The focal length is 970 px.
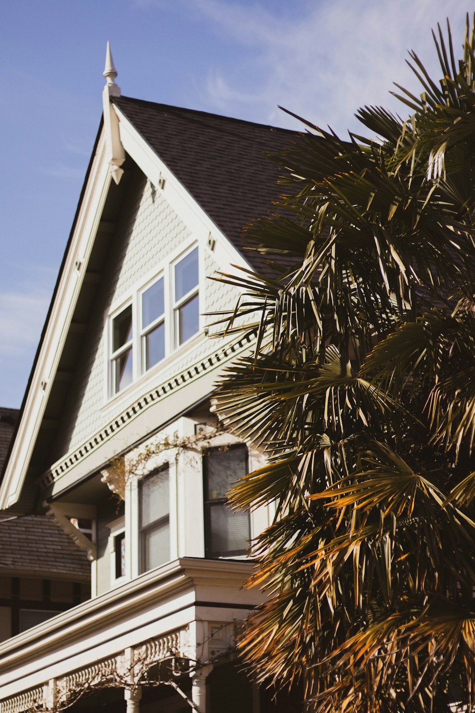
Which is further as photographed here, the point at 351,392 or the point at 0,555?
the point at 0,555

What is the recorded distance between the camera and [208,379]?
14398 mm

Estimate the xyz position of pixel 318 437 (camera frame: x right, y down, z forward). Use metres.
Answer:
(0.76, 0.76, 9.09)

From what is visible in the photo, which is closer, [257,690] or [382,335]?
[382,335]

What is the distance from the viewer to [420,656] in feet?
27.3

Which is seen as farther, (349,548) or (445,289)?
(445,289)

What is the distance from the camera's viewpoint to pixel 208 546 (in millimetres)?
14062

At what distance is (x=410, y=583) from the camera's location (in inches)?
314

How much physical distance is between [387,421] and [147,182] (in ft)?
31.9

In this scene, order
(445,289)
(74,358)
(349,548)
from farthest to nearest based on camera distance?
(74,358) > (445,289) > (349,548)

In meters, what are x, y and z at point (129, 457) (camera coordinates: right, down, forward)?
(-1.79, 1.68, 16.06)

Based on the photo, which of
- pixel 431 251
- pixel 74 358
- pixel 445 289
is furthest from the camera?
pixel 74 358

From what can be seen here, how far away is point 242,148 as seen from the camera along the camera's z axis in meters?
17.7

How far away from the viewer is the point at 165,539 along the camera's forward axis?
15.0 m

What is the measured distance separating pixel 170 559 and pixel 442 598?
7.63 m

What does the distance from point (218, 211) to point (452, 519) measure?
816 centimetres

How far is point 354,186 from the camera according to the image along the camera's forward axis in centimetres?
908

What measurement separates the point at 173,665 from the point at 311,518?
408 cm

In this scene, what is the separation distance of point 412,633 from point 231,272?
7.63m

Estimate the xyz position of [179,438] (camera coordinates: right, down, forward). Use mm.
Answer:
(-878, 1247, 14727)

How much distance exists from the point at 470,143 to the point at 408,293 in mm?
1542

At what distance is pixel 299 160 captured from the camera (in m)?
9.81

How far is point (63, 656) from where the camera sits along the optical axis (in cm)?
1490
